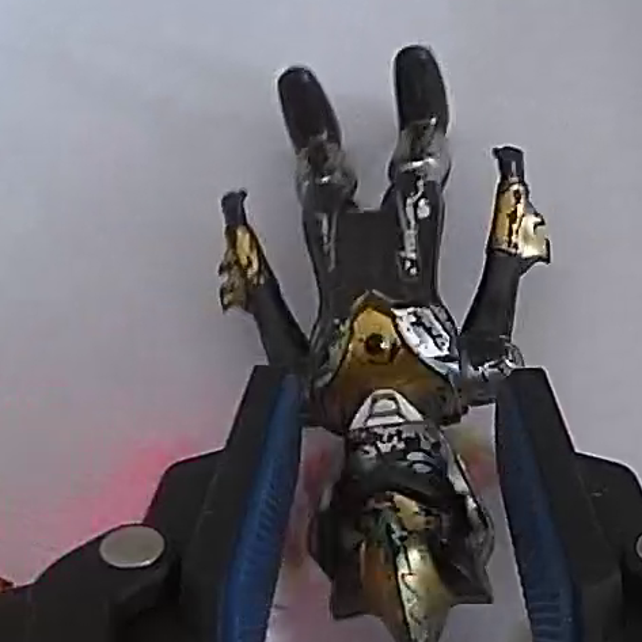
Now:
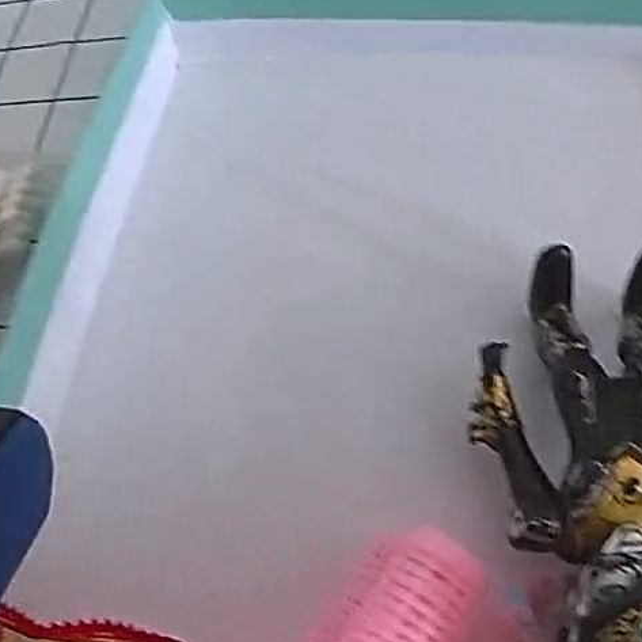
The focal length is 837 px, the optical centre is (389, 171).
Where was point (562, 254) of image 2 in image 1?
[302, 77]
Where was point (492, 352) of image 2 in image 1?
[232, 202]
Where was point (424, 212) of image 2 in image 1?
[189, 58]
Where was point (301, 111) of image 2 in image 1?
out of view
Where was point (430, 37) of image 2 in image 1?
out of view
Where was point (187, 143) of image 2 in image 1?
out of view
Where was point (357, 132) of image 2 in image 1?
out of view
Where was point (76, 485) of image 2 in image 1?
out of view
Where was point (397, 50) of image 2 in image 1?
out of view
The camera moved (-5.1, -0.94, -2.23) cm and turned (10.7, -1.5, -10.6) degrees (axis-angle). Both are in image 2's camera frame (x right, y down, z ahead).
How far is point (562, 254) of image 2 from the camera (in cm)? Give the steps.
Same point in image 1: (302, 77)
Lens distortion: small
With the camera's turn undone = (302, 77) rotated by (-10.7, 1.5, 10.6) degrees = (329, 221)
Disparity in x = 329 - 562 = -233 px
Pixels from centre = 329 - 389 = -60 px
Depth = (focal length · move right - pixels from centre · move ahead) / disparity = (837 · (-5.1) - (-60) · (-2.23)) / (-233) = (-4268.7 - 133.8) / (-233) = -4402.5 / (-233) = 18.9 cm
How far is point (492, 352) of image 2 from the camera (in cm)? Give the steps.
Same point in image 1: (232, 202)
Lens distortion: small
With the camera's turn undone = (232, 202) rotated by (-10.7, 1.5, 10.6) degrees = (234, 332)
Disparity in x = 234 - 492 = -258 px
Pixels from centre = 234 - 389 = -155 px
Depth = (focal length · move right - pixels from centre · move ahead) / disparity = (837 · (-5.1) - (-155) · (-2.23)) / (-258) = (-4268.7 - 345.65) / (-258) = -4614.35 / (-258) = 17.9 cm
